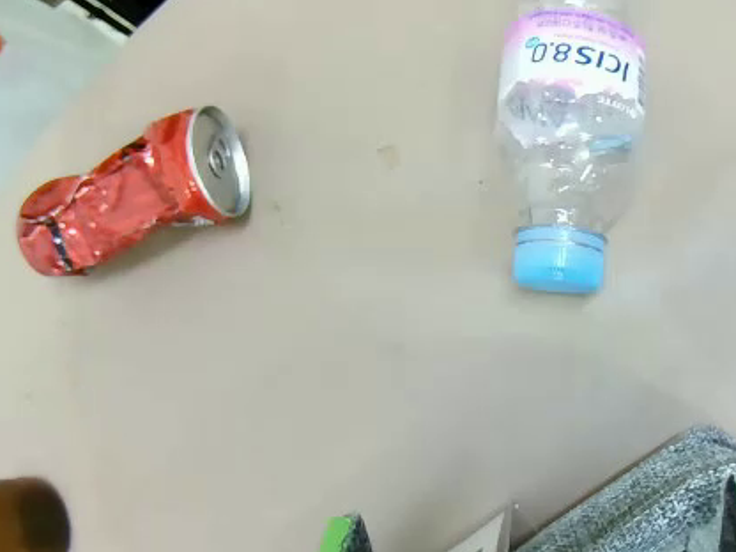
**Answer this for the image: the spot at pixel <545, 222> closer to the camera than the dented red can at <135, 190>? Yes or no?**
Yes

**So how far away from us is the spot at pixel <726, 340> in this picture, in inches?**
8

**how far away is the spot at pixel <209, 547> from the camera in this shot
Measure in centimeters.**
28

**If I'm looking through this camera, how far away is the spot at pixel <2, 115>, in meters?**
1.21

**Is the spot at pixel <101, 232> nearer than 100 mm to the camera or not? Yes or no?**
No

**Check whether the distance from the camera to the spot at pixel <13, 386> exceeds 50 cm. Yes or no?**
No

